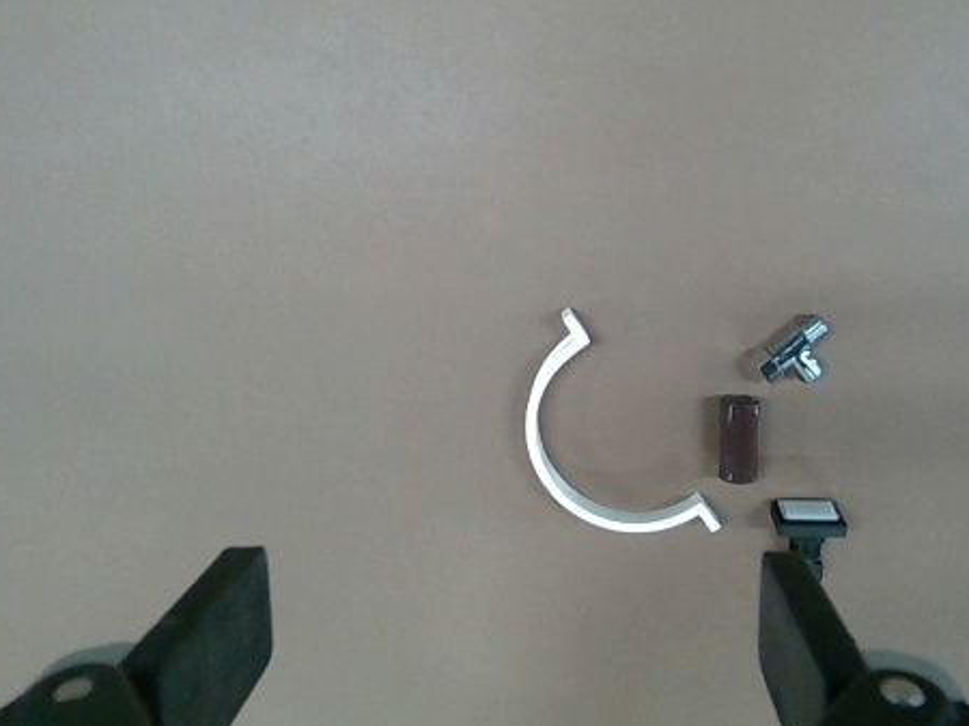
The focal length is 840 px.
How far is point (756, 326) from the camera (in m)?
0.629
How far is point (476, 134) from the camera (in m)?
0.619
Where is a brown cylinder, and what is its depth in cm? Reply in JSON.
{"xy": [739, 412], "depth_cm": 61.1}
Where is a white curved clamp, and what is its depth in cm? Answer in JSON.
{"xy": [692, 509], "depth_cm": 62.6}
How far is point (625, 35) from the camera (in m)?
0.606
